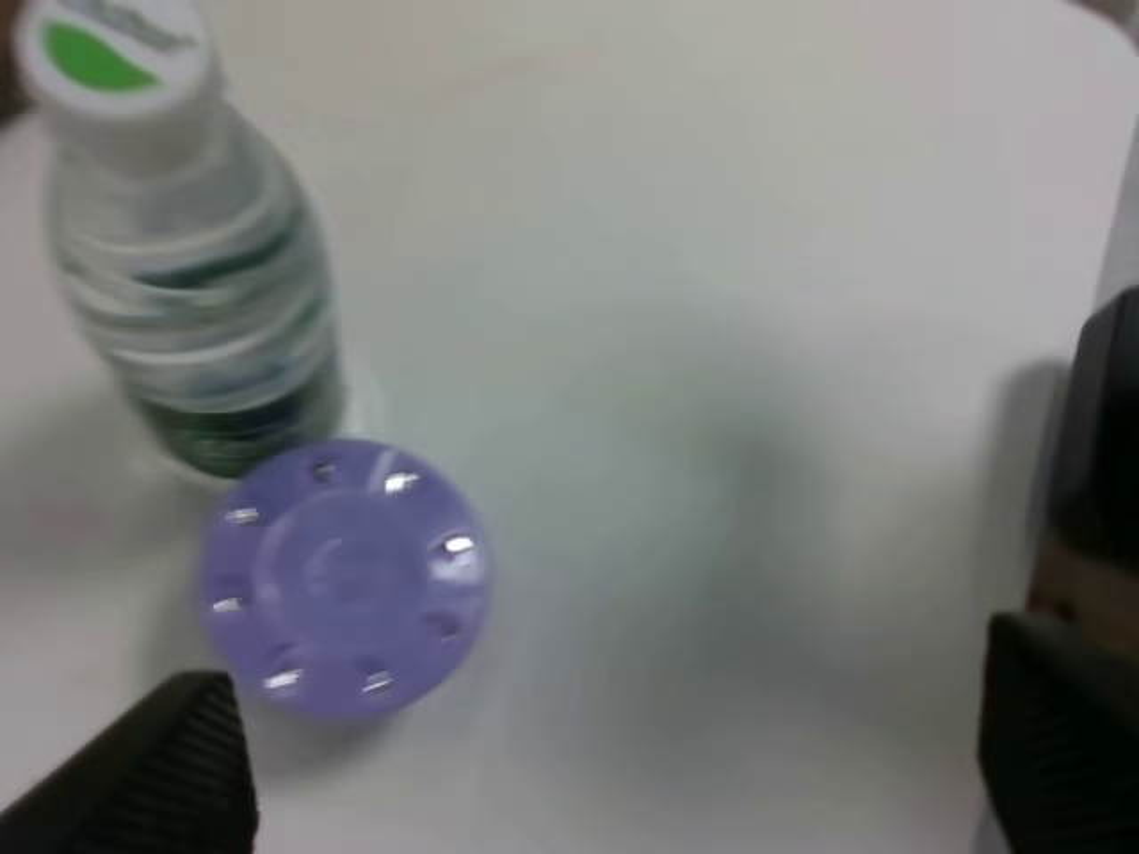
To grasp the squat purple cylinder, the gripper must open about 7.1 centimeters.
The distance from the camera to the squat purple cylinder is 27.5 centimeters.
